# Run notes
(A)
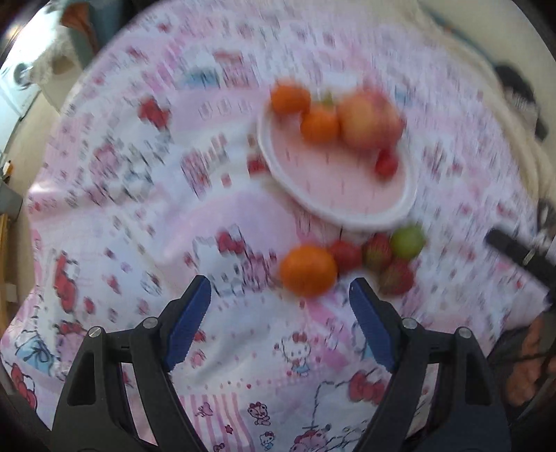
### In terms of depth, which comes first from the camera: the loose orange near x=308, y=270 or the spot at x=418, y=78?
the loose orange near x=308, y=270

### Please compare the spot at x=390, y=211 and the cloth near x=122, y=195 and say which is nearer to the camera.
the cloth near x=122, y=195

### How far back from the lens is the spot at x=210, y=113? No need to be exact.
207 millimetres

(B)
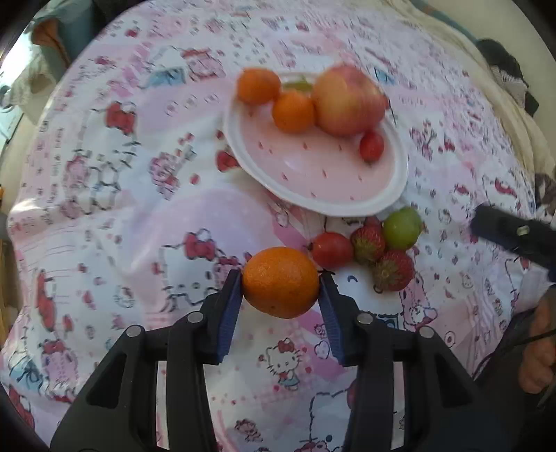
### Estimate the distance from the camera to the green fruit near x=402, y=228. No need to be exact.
154 millimetres

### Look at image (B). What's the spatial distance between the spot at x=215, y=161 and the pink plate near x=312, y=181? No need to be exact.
92 millimetres

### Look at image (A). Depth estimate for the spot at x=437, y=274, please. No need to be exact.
199 millimetres

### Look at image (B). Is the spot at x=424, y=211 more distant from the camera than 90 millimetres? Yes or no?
yes

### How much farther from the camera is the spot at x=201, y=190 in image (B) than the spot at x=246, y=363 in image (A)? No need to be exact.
26 millimetres

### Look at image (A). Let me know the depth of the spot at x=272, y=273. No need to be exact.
175 millimetres

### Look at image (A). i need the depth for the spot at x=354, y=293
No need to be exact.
106 millimetres

